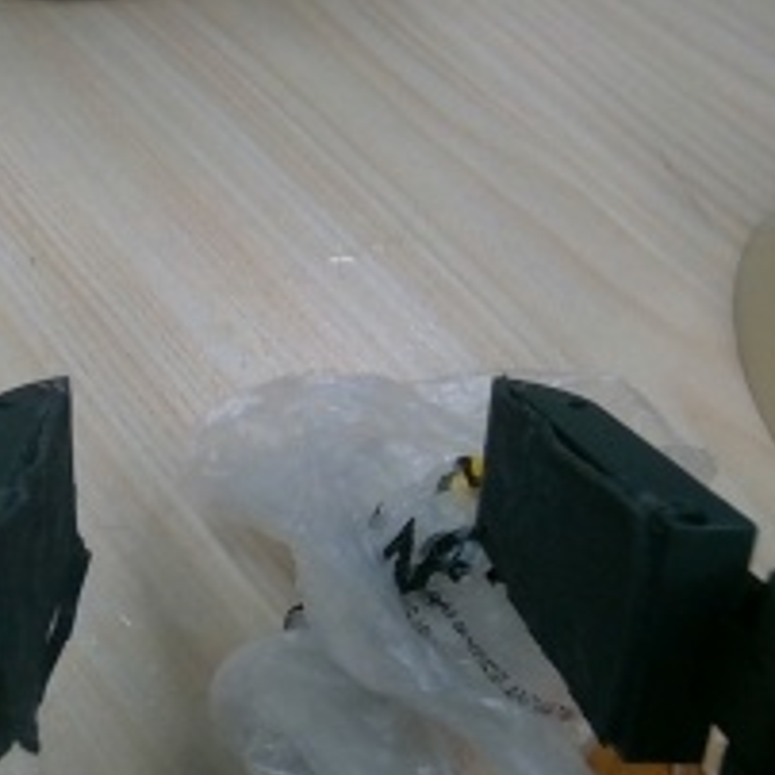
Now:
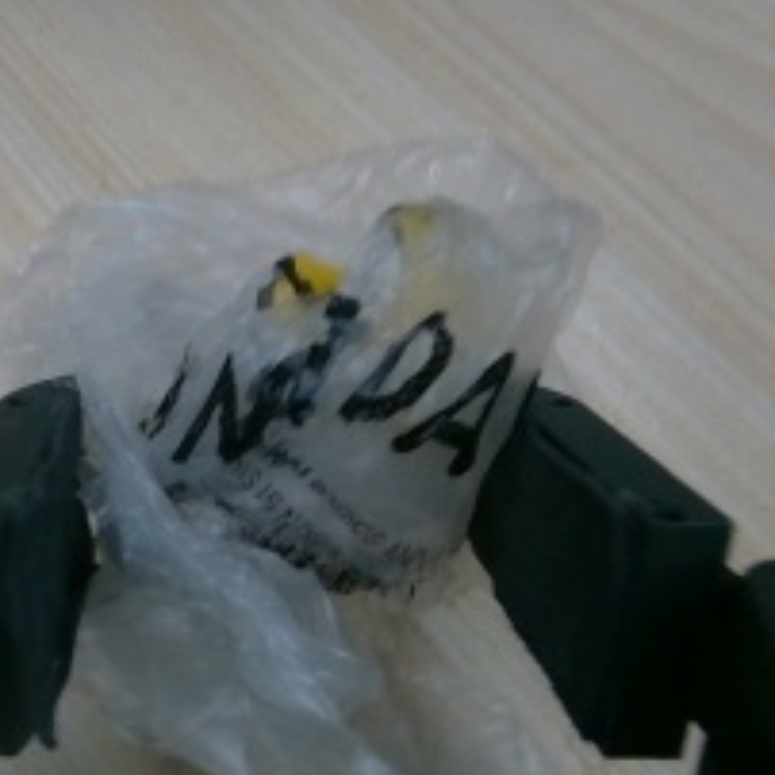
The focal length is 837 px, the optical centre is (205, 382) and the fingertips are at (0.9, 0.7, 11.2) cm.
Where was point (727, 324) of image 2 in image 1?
[511, 367]
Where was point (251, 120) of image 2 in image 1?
[151, 195]
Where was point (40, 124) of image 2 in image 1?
out of view
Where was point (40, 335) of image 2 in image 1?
out of view
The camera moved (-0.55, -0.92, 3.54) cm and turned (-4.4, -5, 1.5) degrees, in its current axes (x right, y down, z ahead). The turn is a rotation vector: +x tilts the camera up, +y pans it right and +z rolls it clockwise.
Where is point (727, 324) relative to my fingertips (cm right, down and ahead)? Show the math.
Match in image 1: (511, 367)
Lens distortion: small
With the camera's turn undone = (511, 367) rotated by (4.4, 5, -1.5) degrees = (597, 291)
Parallax in x = 597 - 727 = -130 px
Pixels from centre = 597 - 205 = 392 px
Depth = (focal length · move right - pixels from centre · move ahead) / parallax = (837 · (-0.55) - 392 · 3.54) / (-130) = (-460.35 - 1387.68) / (-130) = -1848.03 / (-130) = 14.2 cm
Right of the camera = (x - centre x) · depth / focal length = (727 - 205) · 14.2 / 837 = 8.9 cm
Down from the camera = (y - centre y) · depth / focal length = (324 - 382) · 14.2 / 837 = -1.0 cm
From the fingertips = (right, down, depth) - fingertips = (8.9, -1.0, 14.2) - (0.9, 0.7, 11.2) = (8.0, -1.7, 3.0) cm
Between the fingers? no
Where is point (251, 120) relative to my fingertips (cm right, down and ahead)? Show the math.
Match in image 1: (151, 195)
Lens distortion: small
With the camera's turn undone = (151, 195) rotated by (4.4, 5, -1.5) degrees = (218, 127)
Parallax in x = 218 - 251 = -33 px
Pixels from centre = 218 - 205 = 13 px
Depth = (focal length · move right - pixels from centre · move ahead) / parallax = (837 · (-0.55) - 13 · 3.54) / (-33) = (-460.35 - 46.02) / (-33) = -506.37 / (-33) = 15.3 cm
Right of the camera = (x - centre x) · depth / focal length = (251 - 205) · 15.3 / 837 = 0.8 cm
Down from the camera = (y - centre y) · depth / focal length = (120 - 382) · 15.3 / 837 = -4.8 cm
From the fingertips = (right, down, depth) - fingertips = (0.8, -4.8, 15.3) - (0.9, 0.7, 11.2) = (-0.1, -5.5, 4.1) cm
Between the fingers? no
